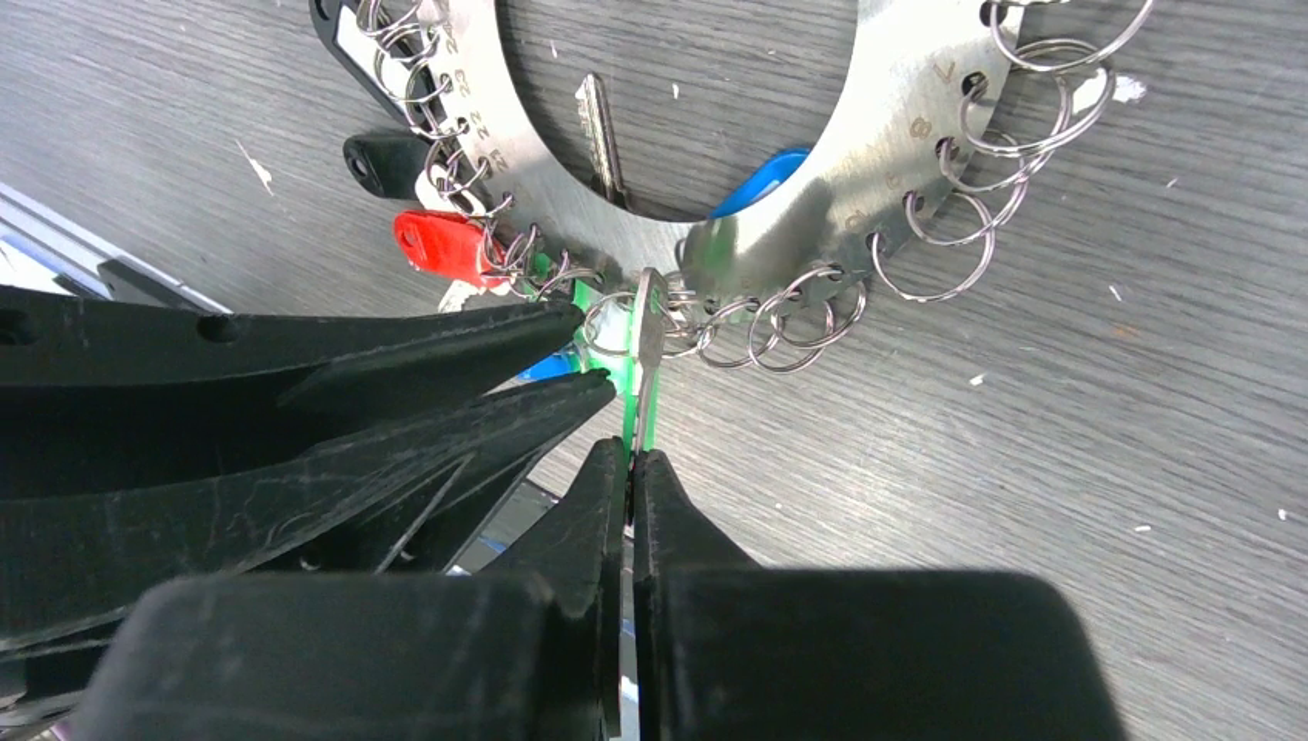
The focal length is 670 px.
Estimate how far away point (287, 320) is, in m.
0.148
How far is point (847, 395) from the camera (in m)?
0.172
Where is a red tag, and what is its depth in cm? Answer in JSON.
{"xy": [438, 238], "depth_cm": 21.6}
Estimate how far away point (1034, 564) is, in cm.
16.9
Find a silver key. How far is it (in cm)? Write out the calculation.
Position in the image: (593, 101)
Edge pixels: (586, 75), (612, 201)
Apparent span = √((612 − 586)² + (201 − 75)²) = 129 px
Real span ≈ 3.1 cm
Distance = focal length × real span / apparent span = 670 × 3.1 / 129 = 16.1 cm
